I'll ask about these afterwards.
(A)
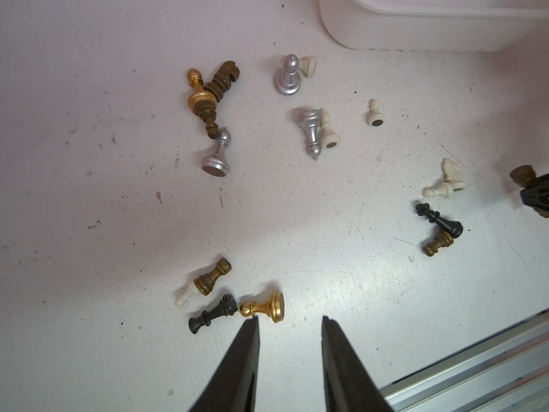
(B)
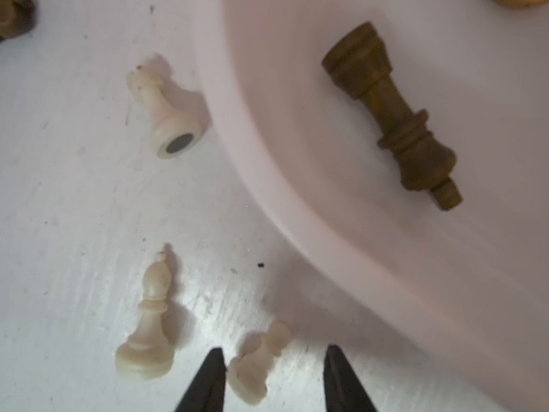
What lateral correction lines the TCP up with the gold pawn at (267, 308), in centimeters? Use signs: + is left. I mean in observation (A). 1.9
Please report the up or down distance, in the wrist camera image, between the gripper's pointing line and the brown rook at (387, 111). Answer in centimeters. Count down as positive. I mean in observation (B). -6.0
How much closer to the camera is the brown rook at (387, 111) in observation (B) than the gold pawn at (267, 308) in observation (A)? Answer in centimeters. 10.4
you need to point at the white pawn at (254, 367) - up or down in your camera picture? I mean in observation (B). down
